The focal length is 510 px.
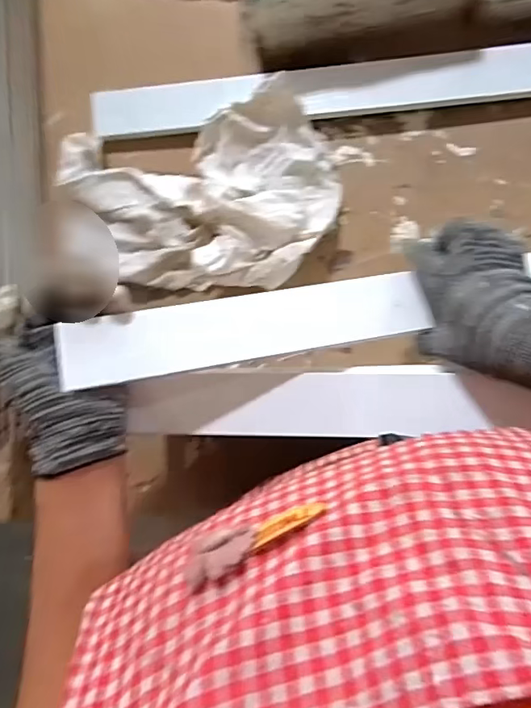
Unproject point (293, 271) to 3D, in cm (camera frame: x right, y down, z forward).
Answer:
(3.2, -9.2, 55.3)

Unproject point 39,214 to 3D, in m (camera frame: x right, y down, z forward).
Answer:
(-0.254, -0.161, 0.590)

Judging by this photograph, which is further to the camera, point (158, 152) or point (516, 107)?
point (158, 152)

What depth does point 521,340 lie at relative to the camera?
0.322 metres

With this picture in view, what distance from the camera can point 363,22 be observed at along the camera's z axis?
493 mm

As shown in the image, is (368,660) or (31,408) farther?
(31,408)

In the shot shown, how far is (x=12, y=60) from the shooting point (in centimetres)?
55.4

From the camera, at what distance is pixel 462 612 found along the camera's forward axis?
0.568 feet

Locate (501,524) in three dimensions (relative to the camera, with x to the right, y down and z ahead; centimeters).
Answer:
(9.3, 6.6, 20.0)

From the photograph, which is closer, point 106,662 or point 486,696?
point 486,696

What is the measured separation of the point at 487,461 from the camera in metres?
0.227

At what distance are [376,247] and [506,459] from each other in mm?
358

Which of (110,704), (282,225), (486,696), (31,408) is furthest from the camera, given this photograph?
(282,225)

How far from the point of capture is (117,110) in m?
0.565

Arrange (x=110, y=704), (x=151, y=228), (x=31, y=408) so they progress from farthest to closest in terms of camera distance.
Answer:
(x=151, y=228)
(x=31, y=408)
(x=110, y=704)

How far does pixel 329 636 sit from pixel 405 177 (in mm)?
476

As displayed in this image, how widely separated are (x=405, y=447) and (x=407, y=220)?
0.350m

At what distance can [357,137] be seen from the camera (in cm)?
54.7

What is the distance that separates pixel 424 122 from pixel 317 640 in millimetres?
513

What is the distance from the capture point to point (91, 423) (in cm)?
37.4

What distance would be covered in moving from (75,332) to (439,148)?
1.368 feet

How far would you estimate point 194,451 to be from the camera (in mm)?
595

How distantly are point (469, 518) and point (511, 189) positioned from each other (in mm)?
437
